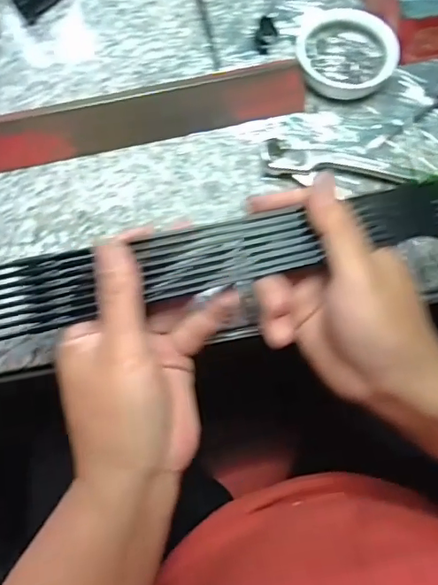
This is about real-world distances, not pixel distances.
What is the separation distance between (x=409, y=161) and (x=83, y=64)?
26.8 cm

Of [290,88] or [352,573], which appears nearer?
[352,573]

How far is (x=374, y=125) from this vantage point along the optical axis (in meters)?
0.394

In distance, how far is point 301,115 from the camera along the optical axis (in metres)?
0.396

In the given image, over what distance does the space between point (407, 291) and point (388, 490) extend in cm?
20.8

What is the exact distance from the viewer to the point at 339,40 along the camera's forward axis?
411 mm

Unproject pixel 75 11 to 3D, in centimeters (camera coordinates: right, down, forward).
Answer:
(-12.2, -23.9, 42.7)

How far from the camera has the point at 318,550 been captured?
0.320m

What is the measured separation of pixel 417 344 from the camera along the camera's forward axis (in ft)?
0.889

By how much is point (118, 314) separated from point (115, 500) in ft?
0.276

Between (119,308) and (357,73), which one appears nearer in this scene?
(119,308)

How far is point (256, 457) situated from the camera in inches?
22.87

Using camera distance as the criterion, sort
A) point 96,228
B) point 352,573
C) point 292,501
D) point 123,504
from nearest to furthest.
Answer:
point 123,504 → point 352,573 → point 96,228 → point 292,501

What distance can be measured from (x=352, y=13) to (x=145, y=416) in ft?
1.094

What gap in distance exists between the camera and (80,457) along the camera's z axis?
0.848 feet

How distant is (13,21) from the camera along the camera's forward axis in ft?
1.396

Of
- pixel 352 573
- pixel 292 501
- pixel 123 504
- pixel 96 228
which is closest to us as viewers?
pixel 123 504

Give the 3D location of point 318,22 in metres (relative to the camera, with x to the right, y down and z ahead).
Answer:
(0.078, -0.210, 0.393)

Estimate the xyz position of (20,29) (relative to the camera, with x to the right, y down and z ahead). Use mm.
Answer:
(-167, -221, 423)

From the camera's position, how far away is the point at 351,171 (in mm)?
380

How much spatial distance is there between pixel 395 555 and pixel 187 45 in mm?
379

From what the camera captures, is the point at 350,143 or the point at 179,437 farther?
the point at 350,143

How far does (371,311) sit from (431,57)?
10.79 inches
